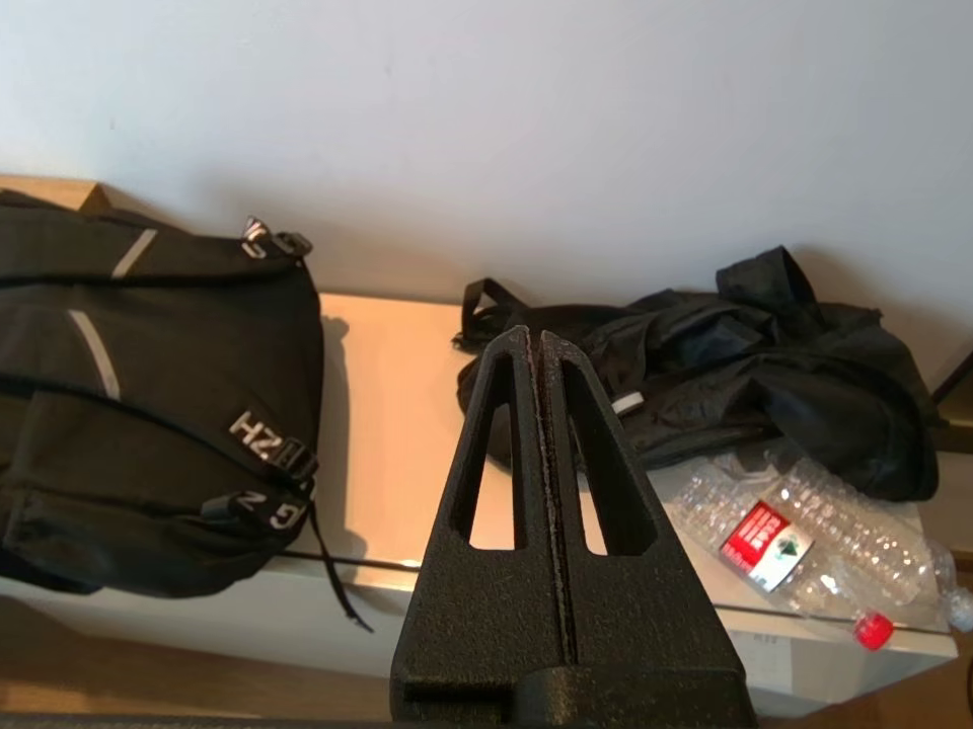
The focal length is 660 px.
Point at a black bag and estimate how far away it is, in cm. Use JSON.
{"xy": [747, 366], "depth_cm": 61.4}
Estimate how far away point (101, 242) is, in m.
0.555
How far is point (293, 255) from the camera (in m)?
0.678
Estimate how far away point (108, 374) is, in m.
0.484
